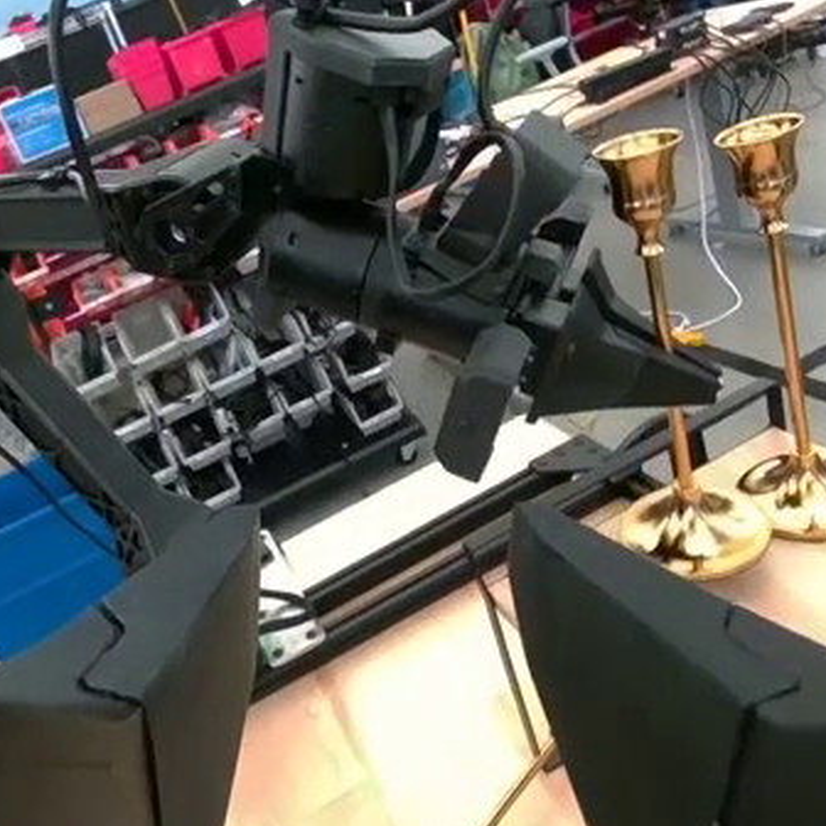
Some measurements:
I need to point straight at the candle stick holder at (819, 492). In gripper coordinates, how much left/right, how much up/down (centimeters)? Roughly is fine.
24 cm to the right; 12 cm down
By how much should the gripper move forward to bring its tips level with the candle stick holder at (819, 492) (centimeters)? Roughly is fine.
~25 cm
